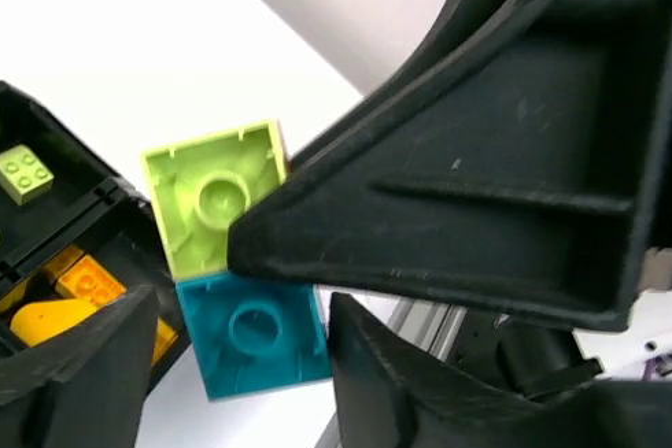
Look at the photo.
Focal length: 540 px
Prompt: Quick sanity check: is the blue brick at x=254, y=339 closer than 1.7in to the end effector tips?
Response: yes

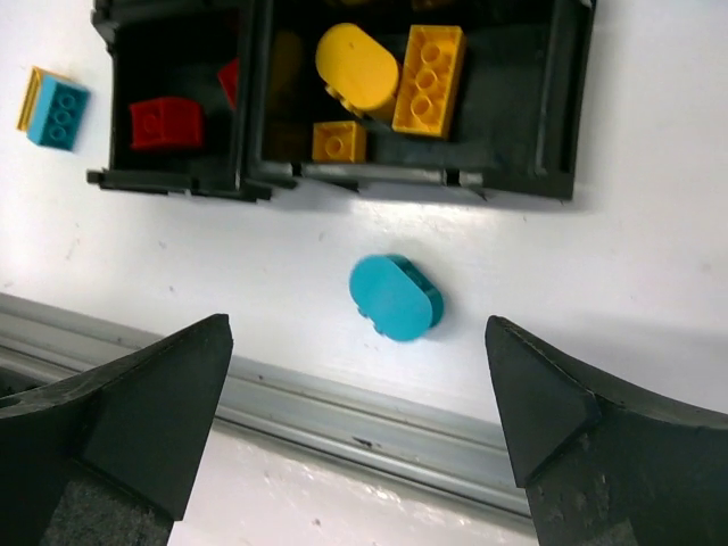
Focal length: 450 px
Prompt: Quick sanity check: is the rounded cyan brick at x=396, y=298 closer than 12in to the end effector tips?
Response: yes

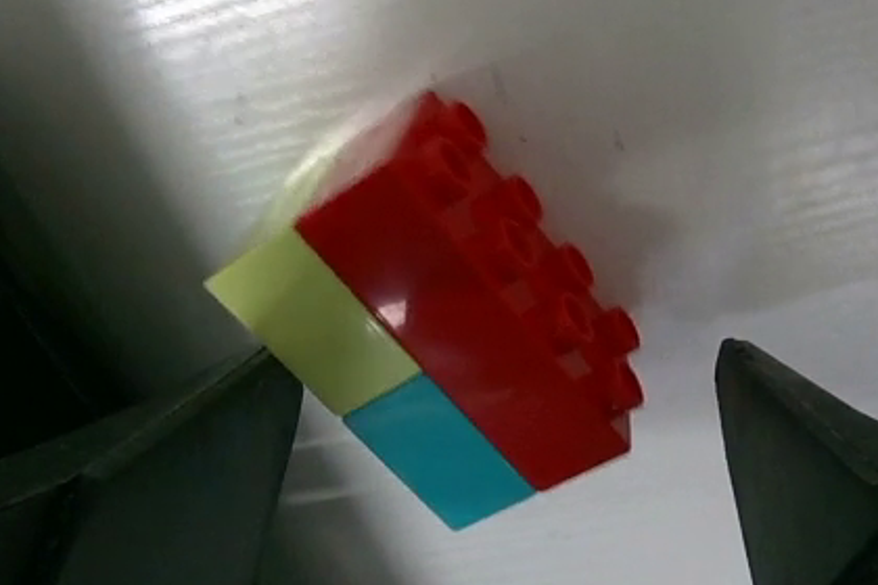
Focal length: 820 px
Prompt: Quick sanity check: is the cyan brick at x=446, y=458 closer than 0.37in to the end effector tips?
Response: no

